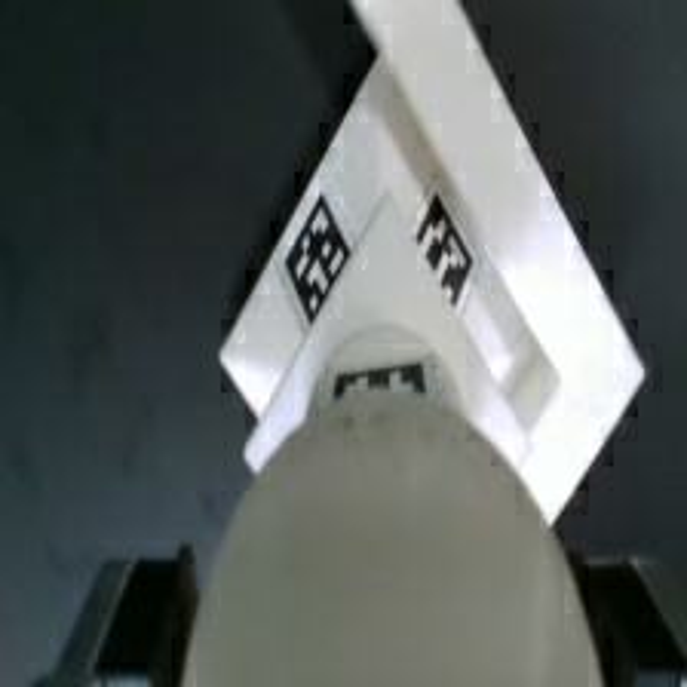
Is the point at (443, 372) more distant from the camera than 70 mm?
yes
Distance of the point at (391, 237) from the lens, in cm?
It's about 12.6 cm away.
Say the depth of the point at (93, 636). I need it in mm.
It's 78 mm away.
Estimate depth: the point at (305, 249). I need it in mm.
That's 175 mm.
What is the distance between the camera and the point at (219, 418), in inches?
Looks like 7.8 in.
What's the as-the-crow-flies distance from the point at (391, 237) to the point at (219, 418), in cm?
About 10.3 cm, straight-line.
